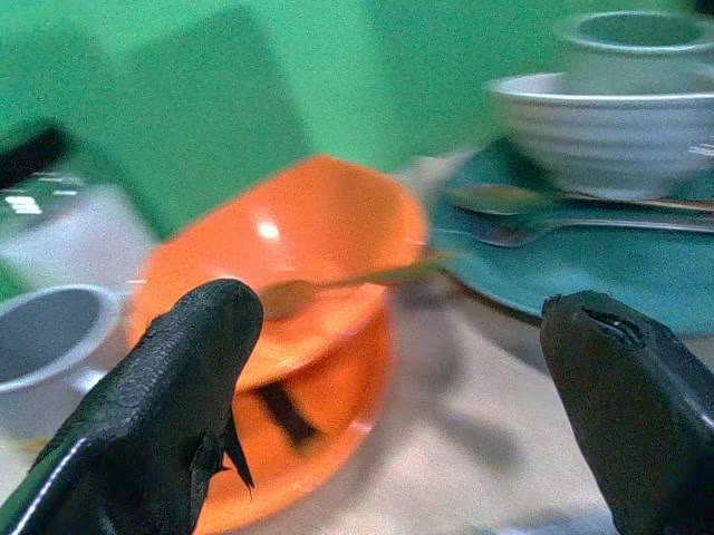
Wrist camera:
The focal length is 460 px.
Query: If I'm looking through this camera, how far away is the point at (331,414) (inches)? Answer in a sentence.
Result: From the lens, the point at (331,414) is about 9.3 in away.
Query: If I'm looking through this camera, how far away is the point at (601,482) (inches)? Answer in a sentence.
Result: From the lens, the point at (601,482) is about 3.1 in away.
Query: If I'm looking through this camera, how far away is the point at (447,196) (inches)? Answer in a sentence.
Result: From the lens, the point at (447,196) is about 12.0 in away.
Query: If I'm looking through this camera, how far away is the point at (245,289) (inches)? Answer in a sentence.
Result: From the lens, the point at (245,289) is about 3.8 in away.
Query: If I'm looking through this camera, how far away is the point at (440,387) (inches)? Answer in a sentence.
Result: From the lens, the point at (440,387) is about 9.3 in away.
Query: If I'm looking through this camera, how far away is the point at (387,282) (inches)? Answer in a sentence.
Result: From the lens, the point at (387,282) is about 8.5 in away.
